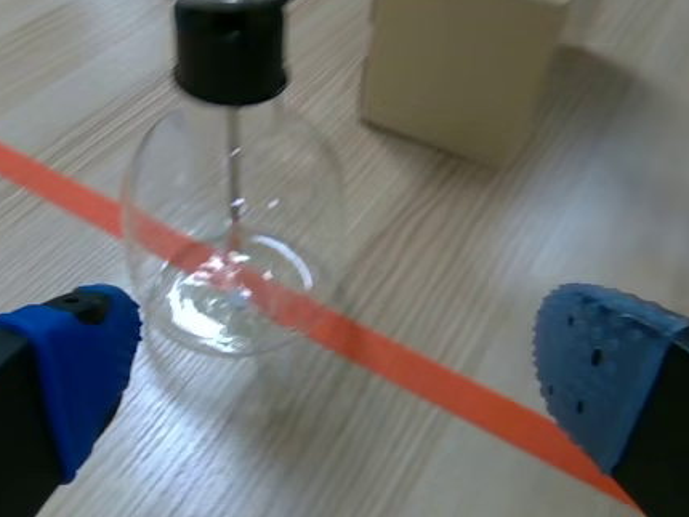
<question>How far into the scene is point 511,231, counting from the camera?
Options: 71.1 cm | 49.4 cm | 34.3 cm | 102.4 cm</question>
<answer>34.3 cm</answer>
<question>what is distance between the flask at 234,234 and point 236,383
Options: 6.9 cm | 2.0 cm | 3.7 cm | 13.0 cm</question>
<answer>6.9 cm</answer>
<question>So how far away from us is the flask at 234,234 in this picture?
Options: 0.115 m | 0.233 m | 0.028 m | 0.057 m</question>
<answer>0.233 m</answer>
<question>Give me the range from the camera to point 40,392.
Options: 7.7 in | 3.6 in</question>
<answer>3.6 in</answer>
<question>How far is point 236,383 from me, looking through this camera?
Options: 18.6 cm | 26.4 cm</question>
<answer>26.4 cm</answer>
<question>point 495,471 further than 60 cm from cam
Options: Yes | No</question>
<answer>No</answer>
